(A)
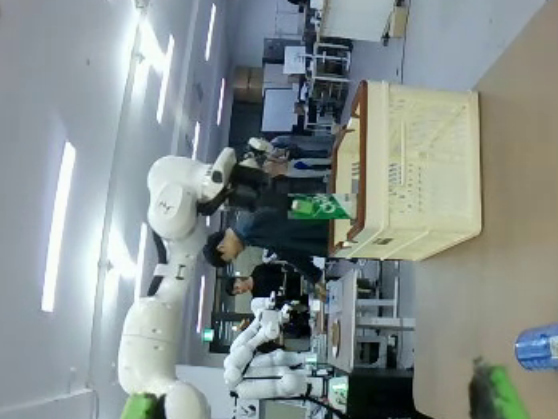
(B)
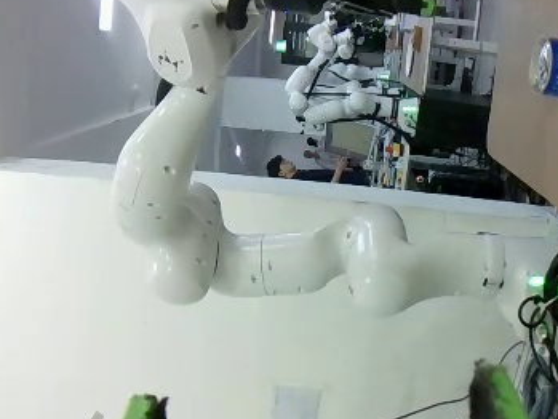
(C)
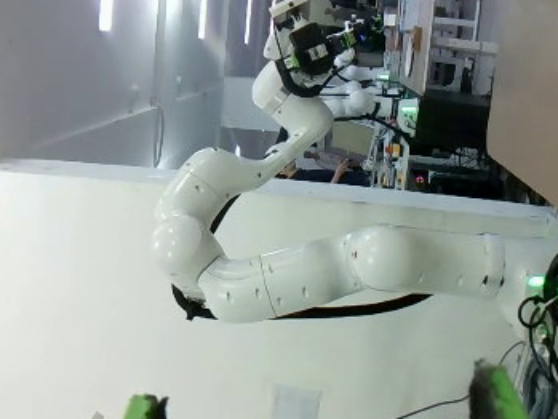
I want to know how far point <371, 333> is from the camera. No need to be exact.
About 2.0 meters
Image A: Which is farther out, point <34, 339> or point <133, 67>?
Point <133, 67>
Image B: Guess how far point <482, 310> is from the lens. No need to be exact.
About 2.0 meters
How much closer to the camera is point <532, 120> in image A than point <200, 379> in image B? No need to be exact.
1.4 meters
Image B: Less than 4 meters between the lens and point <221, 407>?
Yes
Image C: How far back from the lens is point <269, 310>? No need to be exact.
About 0.9 meters
